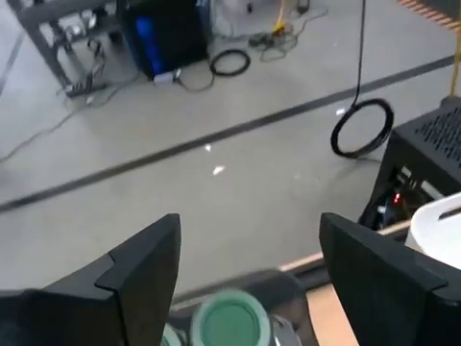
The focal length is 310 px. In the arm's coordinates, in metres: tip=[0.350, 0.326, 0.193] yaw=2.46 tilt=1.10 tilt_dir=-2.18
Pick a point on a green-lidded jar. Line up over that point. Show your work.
Green-lidded jar: pixel (230, 322)
Spot straight below the gripper: (258, 315)
Gap right in the picture ≈ -0.015 m
Gap up in the picture ≈ -0.003 m
Picture right, in the arm's axes = (cos(yaw), sin(yaw)) = (cos(2.46), sin(2.46)) = (-0.777, 0.630)
Picture up, in the arm's axes = (-sin(yaw), cos(yaw)) = (-0.630, -0.777)
Move = gap right × picture right + gap up × picture up = -0.015 × (-0.777, 0.630) + (-0.003) × (-0.630, -0.777) = (0.014, -0.007) m
Target = tip + move = (0.350, 0.326) + (0.014, -0.007) = (0.364, 0.319) m
Distance to move = √(0.014² + (-0.007)²) = 0.016 m
Lined up before moving (within 0.02 m)? 0.016 < 0.02, so yes
